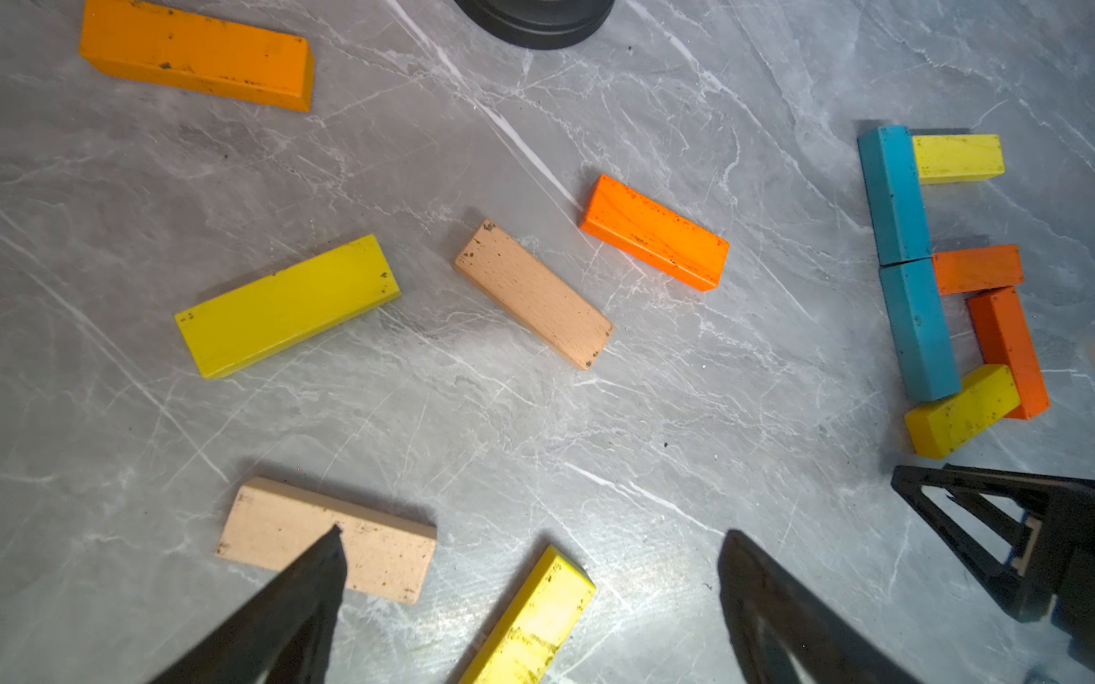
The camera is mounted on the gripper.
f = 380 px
the orange painted bar seen at [651, 235] overall length = 9.0 cm.
the orange painted bar seen at [651, 235] camera depth = 22.0 cm.
longest side of the plain tan wooden bar seen at [534, 292] = 8.8 cm.
the plain tan wooden bar seen at [534, 292]_width = 3.0 cm.
